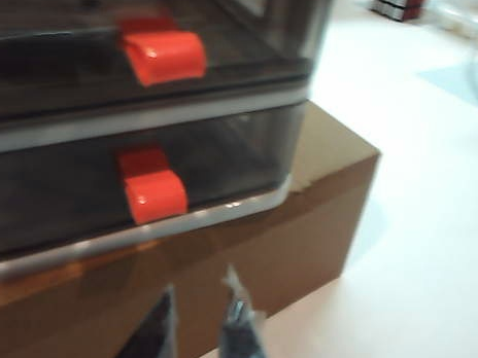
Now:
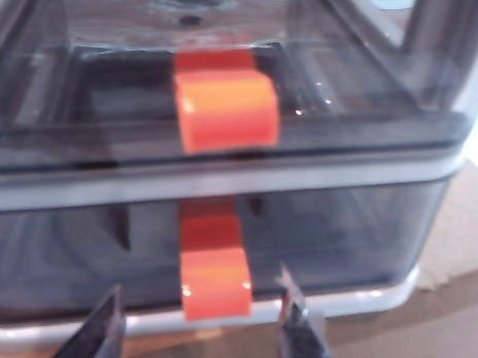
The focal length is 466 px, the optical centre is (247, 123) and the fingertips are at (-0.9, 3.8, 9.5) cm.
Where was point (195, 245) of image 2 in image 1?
[135, 172]
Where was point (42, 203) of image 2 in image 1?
[20, 145]
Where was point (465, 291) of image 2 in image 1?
[322, 191]
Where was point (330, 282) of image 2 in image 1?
[231, 193]
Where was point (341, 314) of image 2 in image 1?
[242, 215]
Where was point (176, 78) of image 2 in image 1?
[124, 37]
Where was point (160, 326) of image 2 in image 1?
[109, 244]
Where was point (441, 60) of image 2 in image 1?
[289, 24]
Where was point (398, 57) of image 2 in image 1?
[262, 22]
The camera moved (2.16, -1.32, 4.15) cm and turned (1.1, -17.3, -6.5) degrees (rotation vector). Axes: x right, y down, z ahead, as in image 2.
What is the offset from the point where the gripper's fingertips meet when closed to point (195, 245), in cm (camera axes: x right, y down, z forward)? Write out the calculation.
Match in image 1: (135, 172)
Lens distortion: small
Corrected for the turn = (135, 172) rotated by (-1.1, 17.3, 6.5) degrees = (272, 175)
Shift in x = 272 - 195 = 77 px
Pixels from centre = 272 - 247 = 25 px
Depth = (focal length × move right - pixels from centre × move ahead) / shift = (466 × 2.16 - 25 × 4.15) / 77 = (1006.56 - 103.75) / 77 = 902.81 / 77 = 11.7 cm
Right of the camera = (x - centre x) × depth / focal length = (195 - 247) × 11.7 / 466 = -1.3 cm
Down from the camera = (y - centre y) × depth / focal length = (245 - 123) × 11.7 / 466 = 3.1 cm
Offset = (right, down, depth) - fingertips = (-1.3, 3.1, 11.7) - (-0.9, 3.8, 9.5) = (-0.4, -0.7, 2.2) cm
Between the fingers? no
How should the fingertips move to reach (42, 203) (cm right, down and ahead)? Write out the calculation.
Match in image 1: (20, 145)
Lens distortion: small
Corrected for the turn = (20, 145) rotated by (-1.1, 17.3, 6.5) degrees = (174, 136)
Shift in x = 174 - 42 = 132 px
Pixels from centre = 174 - 247 = -73 px
Depth = (focal length × move right - pixels from centre × move ahead) / shift = (466 × 2.16 - (-73) × 4.15) / 132 = (1006.56 - (-302.95)) / 132 = 1309.51 / 132 = 9.9 cm
Right of the camera = (x - centre x) × depth / focal length = (42 - 247) × 9.9 / 466 = -4.4 cm
Down from the camera = (y - centre y) × depth / focal length = (203 - 123) × 9.9 / 466 = 1.7 cm
Offset = (right, down, depth) - fingertips = (-4.4, 1.7, 9.9) - (-0.9, 3.8, 9.5) = (-3.5, -2.1, 0.4) cm
Between the fingers? maybe
